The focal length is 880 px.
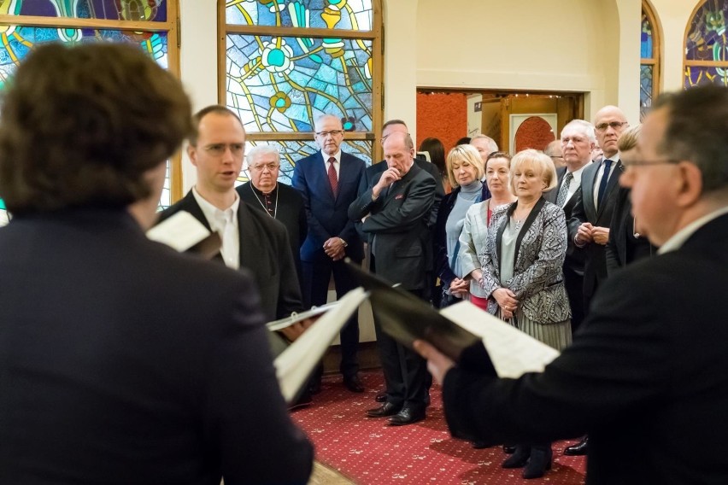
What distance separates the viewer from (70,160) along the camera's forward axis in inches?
43.0

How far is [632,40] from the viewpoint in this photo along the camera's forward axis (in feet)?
23.9

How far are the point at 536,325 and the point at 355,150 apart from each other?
2.73m

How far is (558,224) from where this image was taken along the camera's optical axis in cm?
414

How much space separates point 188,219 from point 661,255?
109 centimetres

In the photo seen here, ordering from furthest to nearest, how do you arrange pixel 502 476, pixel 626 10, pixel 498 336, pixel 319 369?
pixel 626 10 > pixel 319 369 > pixel 502 476 > pixel 498 336

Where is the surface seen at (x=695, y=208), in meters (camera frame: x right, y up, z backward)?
(0.54, 0.05, -1.42)

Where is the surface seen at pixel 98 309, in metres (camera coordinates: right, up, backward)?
(-0.32, -0.08, -1.07)

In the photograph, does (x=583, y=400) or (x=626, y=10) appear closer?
(x=583, y=400)

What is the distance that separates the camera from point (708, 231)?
4.56ft

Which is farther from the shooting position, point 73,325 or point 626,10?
point 626,10

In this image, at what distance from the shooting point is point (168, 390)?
1084mm

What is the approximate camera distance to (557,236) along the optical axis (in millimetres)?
4117

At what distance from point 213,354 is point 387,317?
606 mm

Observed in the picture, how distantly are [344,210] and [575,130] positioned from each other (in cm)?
158

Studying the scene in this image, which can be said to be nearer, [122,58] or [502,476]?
[122,58]

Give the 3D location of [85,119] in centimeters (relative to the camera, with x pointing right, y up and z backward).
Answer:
(-34, 15, -108)

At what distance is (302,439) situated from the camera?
3.89ft

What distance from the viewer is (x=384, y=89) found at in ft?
21.3

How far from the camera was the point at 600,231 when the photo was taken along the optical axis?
4.40 m

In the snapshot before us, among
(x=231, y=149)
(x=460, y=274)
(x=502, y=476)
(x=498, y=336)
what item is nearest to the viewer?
(x=498, y=336)

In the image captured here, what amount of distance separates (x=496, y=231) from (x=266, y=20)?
2843 mm

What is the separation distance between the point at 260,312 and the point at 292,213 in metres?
4.28
